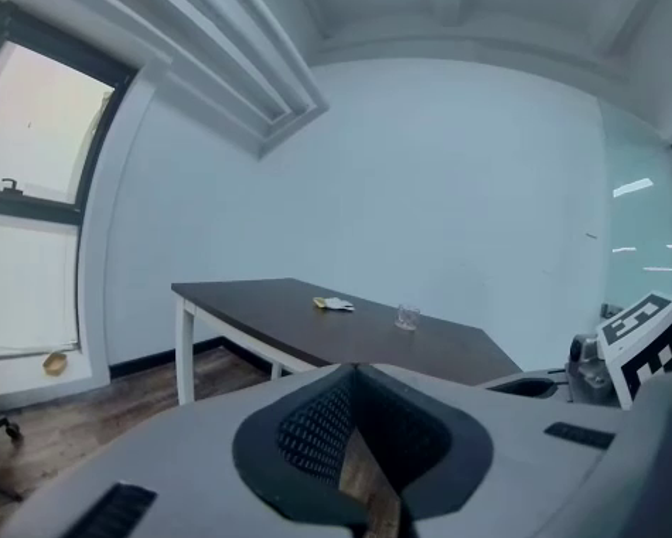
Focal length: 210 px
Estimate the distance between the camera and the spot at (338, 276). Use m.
Looks like 1.494 meters.
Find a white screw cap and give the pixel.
I don't see the white screw cap anywhere in the frame.
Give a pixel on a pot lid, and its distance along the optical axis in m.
I can't see the pot lid here.
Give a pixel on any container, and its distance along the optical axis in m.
(408, 319), 0.883 meters
